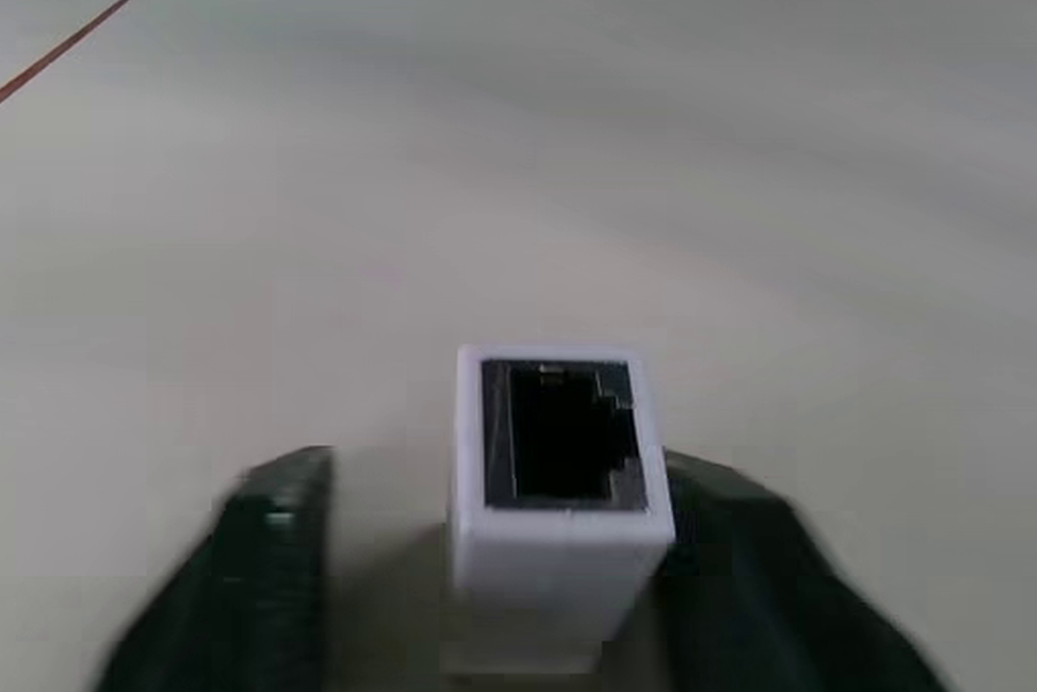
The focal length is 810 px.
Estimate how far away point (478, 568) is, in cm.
7.5
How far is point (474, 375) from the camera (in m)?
0.083
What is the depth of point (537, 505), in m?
0.074
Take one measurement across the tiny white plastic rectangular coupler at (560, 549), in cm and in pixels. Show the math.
Physical size ≈ 3.5 cm
Opposite edges: (556, 674), (568, 348)
Size in the image = √((568 - 556)² + (674 - 348)²) = 326 px
